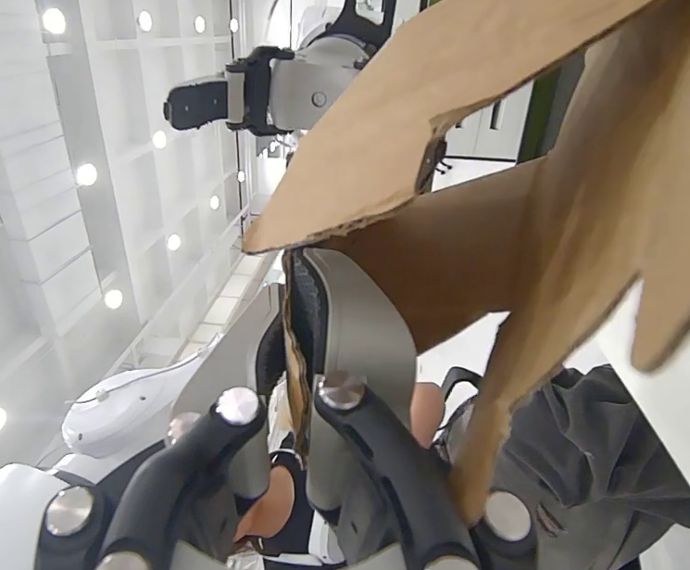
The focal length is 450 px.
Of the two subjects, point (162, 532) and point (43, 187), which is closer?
point (162, 532)

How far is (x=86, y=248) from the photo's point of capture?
4589 mm

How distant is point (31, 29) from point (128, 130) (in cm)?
146.8

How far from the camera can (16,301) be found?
4.114 m

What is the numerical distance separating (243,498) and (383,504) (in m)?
0.031

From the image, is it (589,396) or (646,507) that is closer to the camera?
(589,396)

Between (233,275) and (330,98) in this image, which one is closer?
(330,98)

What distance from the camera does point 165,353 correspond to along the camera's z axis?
593.9 cm

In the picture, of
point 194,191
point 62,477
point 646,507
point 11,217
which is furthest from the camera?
point 194,191

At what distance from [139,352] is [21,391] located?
1.532m

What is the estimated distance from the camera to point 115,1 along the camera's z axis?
457.4 centimetres

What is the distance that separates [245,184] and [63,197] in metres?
3.342

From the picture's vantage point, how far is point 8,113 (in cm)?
360.4

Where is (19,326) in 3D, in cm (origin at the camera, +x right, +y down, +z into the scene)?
(-336.9, 43.8, 418.2)

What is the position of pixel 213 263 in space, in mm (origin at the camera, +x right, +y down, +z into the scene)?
(-2144, -319, 6804)

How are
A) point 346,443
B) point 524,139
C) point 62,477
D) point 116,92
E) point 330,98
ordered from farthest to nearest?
point 116,92 > point 524,139 > point 62,477 > point 330,98 > point 346,443

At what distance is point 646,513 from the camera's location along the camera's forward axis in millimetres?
624

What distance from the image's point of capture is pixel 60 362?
14.809 ft

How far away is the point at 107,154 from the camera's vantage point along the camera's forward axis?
181.79 inches

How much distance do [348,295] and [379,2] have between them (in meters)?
0.265

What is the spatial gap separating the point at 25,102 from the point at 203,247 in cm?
325.2

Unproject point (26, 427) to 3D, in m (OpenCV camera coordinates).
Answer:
(-3.354, 1.505, 4.240)

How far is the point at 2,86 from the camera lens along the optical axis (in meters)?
3.520
